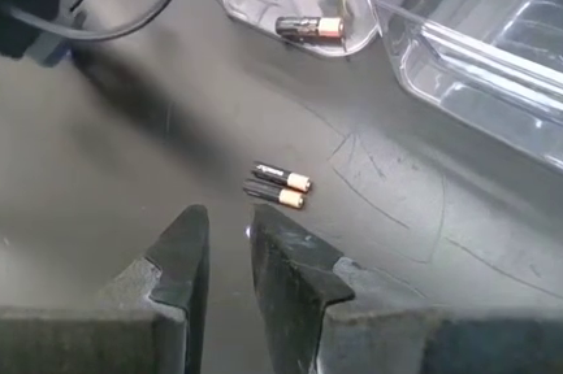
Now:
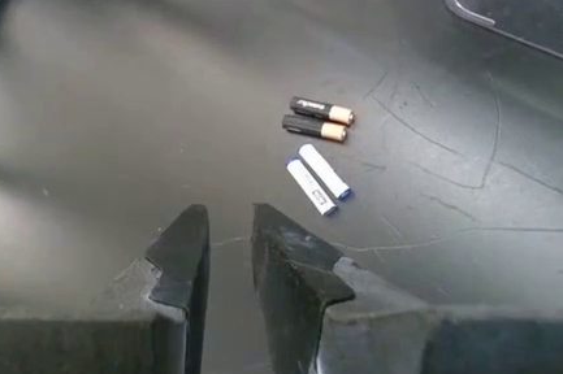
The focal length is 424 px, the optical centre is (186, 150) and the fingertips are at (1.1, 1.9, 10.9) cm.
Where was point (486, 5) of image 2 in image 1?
[431, 87]
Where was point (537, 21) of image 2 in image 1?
[475, 105]
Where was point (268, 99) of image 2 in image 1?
[229, 159]
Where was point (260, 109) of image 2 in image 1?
[221, 171]
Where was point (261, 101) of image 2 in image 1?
[223, 162]
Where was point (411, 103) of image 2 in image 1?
[365, 173]
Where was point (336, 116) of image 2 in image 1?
[293, 183]
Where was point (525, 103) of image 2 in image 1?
[468, 180]
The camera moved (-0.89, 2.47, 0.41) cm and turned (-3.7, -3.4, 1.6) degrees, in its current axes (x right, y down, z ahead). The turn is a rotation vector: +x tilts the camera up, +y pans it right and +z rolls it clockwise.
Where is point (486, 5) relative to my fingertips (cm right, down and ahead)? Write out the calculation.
Match in image 1: (431, 87)
Lens distortion: small
Corrected for the turn = (431, 87) rotated by (3.7, 3.4, -1.6) degrees = (467, 48)
Shift in y = 48 − 5 = 43 px
Pixels from centre = 48 − 150 = -102 px
Depth = (focal length × move down − pixels from centre × move ahead) / shift = (424 × 2.47 − (-102) × 0.41) / 43 = (1047.28 − (-41.82)) / 43 = 1089.1 / 43 = 25.3 cm
Right of the camera ≈ 18.2 cm
Down from the camera ≈ -8.7 cm
From the fingertips = (right, down, depth) − fingertips = (18.2, -8.7, 25.3) − (1.1, 1.9, 10.9) = (17.1, -10.6, 14.4) cm
Is that point where the fingertips would close? no
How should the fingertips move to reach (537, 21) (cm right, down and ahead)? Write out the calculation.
Match in image 1: (475, 105)
Lens distortion: small
Corrected for the turn = (475, 105) rotated by (3.7, 3.4, -1.6) degrees = (515, 66)
Shift in y = 66 − 21 = 45 px
Pixels from centre = 66 − 150 = -84 px
Depth = (focal length × move down − pixels from centre × move ahead) / shift = (424 × 2.47 − (-84) × 0.41) / 45 = (1047.28 − (-34.44)) / 45 = 1081.72 / 45 = 24.0 cm
Right of the camera ≈ 20.1 cm
Down from the camera ≈ -7.4 cm
From the fingertips = (right, down, depth) − fingertips = (20.1, -7.4, 24.0) − (1.1, 1.9, 10.9) = (19.0, -9.3, 13.1) cm
Is that point where the fingertips would close? no
